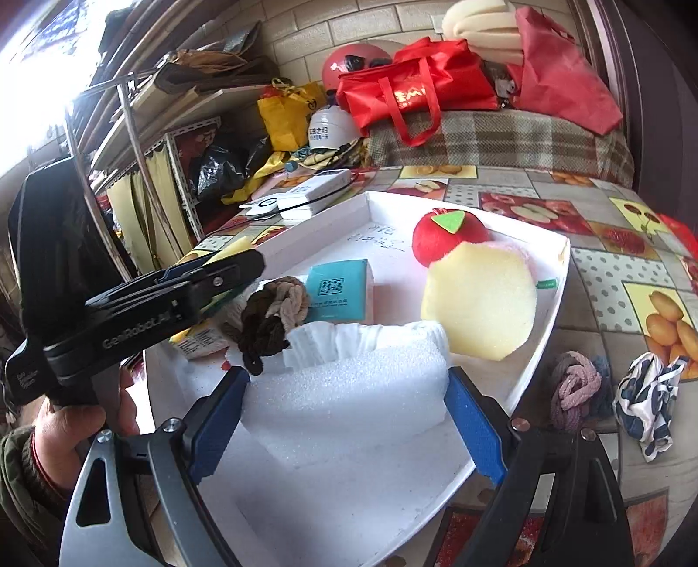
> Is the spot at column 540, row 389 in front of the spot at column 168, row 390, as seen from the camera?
yes
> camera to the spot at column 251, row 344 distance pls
about 15.4 cm
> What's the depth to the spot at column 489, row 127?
about 47.6 cm
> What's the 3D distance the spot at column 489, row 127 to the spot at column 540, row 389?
about 61.4 cm
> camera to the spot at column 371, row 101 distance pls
about 54.3 cm
